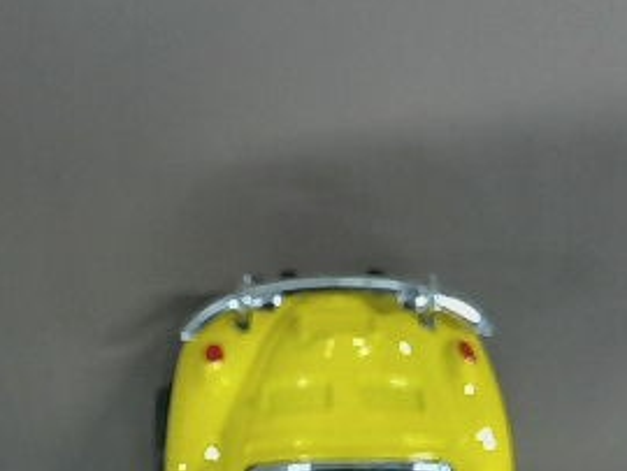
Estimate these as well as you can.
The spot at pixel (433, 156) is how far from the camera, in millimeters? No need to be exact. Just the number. 156
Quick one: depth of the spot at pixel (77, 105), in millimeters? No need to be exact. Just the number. 149
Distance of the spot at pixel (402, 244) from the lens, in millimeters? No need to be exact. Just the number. 158
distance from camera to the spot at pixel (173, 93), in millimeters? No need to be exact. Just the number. 150
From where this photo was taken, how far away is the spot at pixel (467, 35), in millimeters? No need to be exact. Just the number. 153
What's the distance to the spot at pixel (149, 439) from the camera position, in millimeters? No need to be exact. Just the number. 161
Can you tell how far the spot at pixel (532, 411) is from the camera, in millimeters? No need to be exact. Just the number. 166
